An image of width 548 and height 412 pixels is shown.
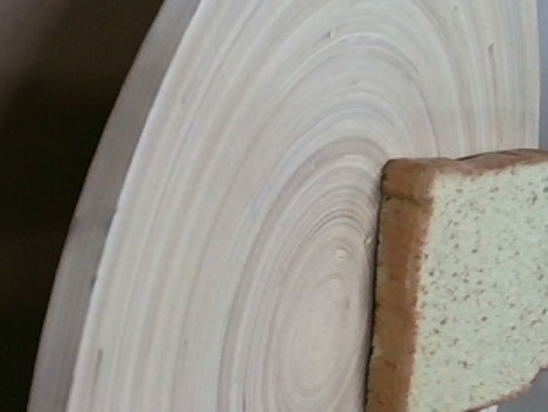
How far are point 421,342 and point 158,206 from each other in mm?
159

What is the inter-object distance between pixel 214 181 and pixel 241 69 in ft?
0.079

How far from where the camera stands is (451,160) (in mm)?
259

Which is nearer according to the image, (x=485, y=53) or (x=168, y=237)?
(x=168, y=237)

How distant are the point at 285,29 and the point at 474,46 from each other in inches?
4.93

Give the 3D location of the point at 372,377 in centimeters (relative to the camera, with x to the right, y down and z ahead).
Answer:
(3.6, 6.4, 25.9)

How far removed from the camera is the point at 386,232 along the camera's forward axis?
0.810ft

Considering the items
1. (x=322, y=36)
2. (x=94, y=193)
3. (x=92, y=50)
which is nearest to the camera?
(x=94, y=193)

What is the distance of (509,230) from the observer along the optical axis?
0.283 metres

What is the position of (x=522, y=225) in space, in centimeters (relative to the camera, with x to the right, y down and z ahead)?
(9.7, 0.9, 29.0)

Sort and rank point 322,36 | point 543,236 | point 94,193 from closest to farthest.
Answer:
point 94,193 → point 322,36 → point 543,236

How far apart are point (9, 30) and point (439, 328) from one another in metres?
0.192

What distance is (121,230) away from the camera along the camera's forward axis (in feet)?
0.324

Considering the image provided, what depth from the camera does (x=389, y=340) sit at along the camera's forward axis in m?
0.254

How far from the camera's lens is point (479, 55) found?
275 millimetres

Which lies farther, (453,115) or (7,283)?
(453,115)

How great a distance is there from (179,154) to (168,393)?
55 mm

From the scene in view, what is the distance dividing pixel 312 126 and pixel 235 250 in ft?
0.150

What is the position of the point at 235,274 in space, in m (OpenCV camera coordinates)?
(-0.010, 0.017, 0.171)

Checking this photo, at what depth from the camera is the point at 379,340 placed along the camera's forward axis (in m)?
0.256

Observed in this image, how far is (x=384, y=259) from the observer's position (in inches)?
9.79

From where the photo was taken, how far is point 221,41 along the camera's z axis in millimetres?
134

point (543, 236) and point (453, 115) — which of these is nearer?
point (453, 115)
